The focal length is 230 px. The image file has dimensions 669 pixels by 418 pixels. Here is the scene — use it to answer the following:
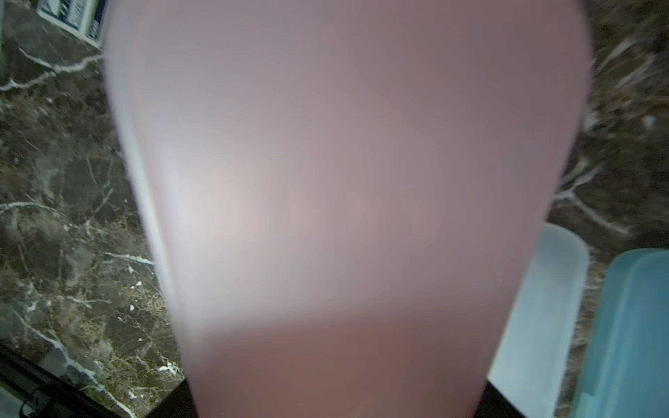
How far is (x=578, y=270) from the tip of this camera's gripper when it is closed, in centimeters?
18.2

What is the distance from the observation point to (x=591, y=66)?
0.520 feet

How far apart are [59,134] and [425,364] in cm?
47.7

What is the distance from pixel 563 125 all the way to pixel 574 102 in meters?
0.02

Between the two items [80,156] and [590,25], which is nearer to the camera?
[590,25]

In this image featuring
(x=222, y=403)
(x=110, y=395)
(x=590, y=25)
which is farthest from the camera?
(x=110, y=395)

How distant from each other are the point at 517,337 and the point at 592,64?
182 mm

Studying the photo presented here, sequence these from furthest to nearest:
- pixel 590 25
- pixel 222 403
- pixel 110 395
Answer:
pixel 110 395 → pixel 590 25 → pixel 222 403

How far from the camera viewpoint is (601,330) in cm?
15.4

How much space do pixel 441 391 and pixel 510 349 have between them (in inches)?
5.96

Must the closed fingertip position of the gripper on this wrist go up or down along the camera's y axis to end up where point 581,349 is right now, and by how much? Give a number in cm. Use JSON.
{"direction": "down", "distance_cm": 3.5}

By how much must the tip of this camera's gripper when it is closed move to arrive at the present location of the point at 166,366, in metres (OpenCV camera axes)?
(-0.189, 0.111, 0.172)

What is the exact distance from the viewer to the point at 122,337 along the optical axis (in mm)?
286

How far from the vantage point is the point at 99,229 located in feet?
0.96

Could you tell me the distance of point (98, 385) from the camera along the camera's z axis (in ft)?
0.98

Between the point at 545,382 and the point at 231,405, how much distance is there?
214mm

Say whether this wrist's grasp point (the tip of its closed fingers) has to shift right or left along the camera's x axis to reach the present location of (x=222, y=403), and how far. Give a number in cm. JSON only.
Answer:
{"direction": "left", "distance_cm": 3.3}

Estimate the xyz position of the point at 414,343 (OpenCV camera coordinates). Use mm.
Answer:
(30, 44, 85)

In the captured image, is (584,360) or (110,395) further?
(110,395)

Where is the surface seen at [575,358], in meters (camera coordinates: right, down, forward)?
(0.170, 0.093, 0.162)

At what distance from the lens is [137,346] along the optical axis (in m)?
0.28

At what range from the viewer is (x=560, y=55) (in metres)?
0.15

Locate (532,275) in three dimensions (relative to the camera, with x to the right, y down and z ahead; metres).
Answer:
(0.144, 0.040, 0.167)

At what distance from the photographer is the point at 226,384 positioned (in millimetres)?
69

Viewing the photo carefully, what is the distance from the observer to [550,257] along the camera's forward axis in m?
0.17

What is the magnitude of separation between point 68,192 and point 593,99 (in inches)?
21.49

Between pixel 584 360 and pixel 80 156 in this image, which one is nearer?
pixel 584 360
